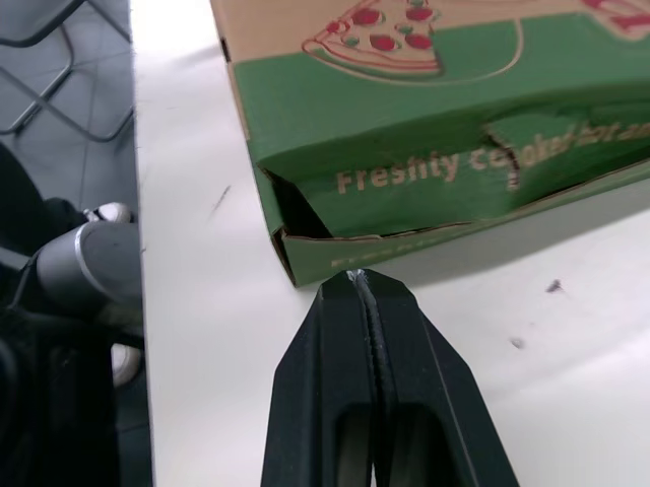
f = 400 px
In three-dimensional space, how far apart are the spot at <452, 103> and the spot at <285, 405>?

Somewhere around 95 mm.

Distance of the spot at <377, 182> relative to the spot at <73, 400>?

Looks like 269 mm.

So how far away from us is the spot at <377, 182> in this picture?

The depth is 122 mm.

